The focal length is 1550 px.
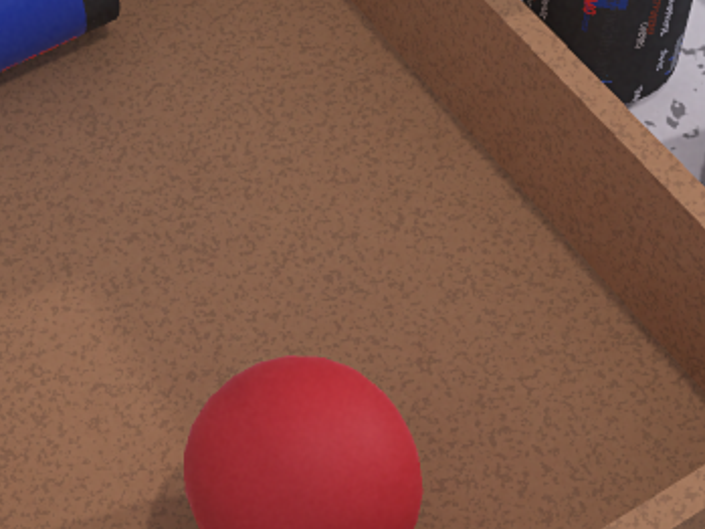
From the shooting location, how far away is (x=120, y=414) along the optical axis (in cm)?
53.8

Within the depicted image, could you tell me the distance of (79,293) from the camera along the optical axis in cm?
56.8

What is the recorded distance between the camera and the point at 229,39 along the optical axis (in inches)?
25.26

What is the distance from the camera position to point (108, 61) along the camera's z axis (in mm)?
635

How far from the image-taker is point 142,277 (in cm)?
57.2

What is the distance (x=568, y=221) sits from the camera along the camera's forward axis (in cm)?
57.4

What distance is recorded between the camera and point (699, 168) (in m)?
0.605

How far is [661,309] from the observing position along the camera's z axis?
543 millimetres

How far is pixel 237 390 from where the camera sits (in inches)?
18.28
